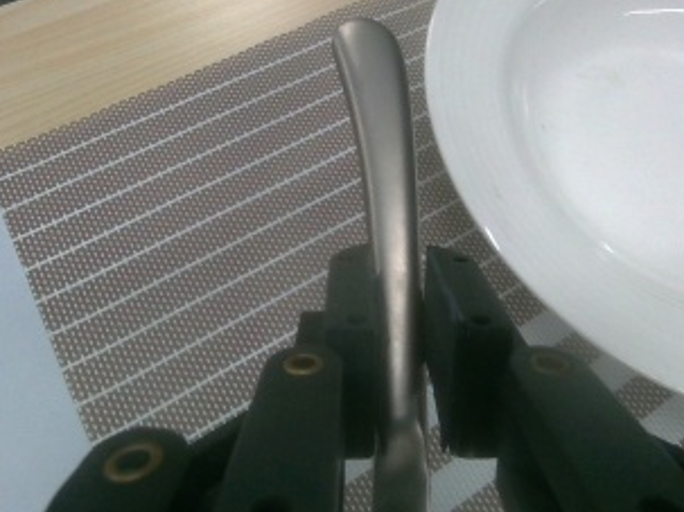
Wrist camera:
Now determine: the spot at <463, 107> or the spot at <612, 71>, which is farther from the camera? Reply in plain English.
=> Looks like the spot at <612, 71>.
Hey, which is nearer the camera, the spot at <190, 174> or the spot at <262, 407>? Reply in plain English.
=> The spot at <262, 407>, I think.
Can you see whether the spot at <301, 226> or the spot at <432, 377> is farther from the camera? Reply in plain English.
=> The spot at <301, 226>, it's more distant.
